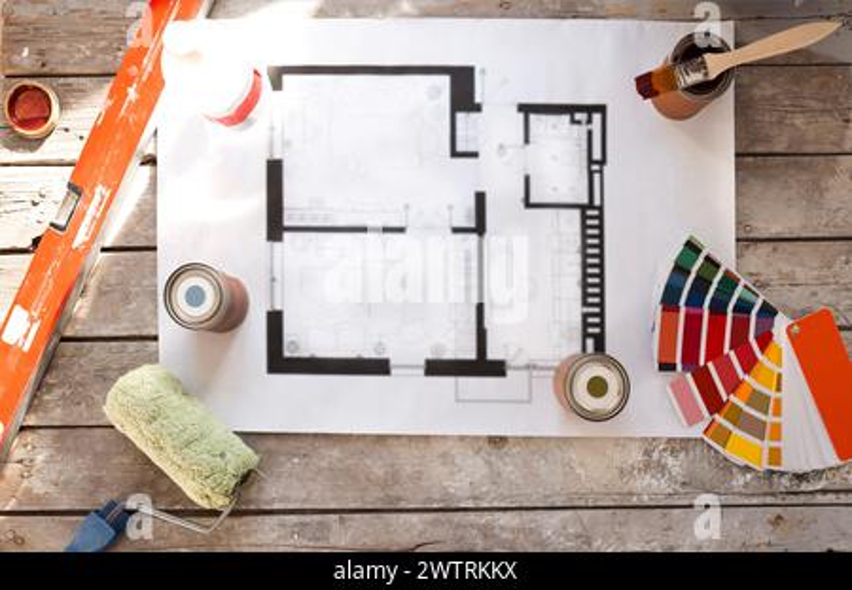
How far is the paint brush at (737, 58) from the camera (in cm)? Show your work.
Edge pixels: (635, 88), (841, 24)
Physical span across the view ≈ 23.7 cm
Span in the image = √((841 - 635)² + (88 - 24)²) = 216 px
Focal length ≈ 720 px
Distance = focal length · physical span / span in the image = 720 · 23.7 / 216 = 79.0 cm
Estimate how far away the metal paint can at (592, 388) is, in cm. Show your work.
Edge pixels: (554, 387), (630, 387)
Physical span across the view ≈ 9.0 cm
Span in the image = 630 - 554 = 76 px
Distance = focal length · physical span / span in the image = 720 · 9.0 / 76 = 85.3 cm
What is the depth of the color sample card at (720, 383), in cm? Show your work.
Edge pixels: (669, 390), (773, 340)
Physical span across the view ≈ 14.7 cm
Span in the image = √((773 - 669)² + (390 - 340)²) = 115 px
Distance = focal length · physical span / span in the image = 720 · 14.7 / 115 = 92.0 cm
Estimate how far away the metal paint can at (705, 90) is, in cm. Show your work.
Edge pixels: (689, 33), (689, 118)
Physical span across the view ≈ 10.1 cm
Span in the image = 118 - 33 = 85 px
Distance = focal length · physical span / span in the image = 720 · 10.1 / 85 = 85.6 cm
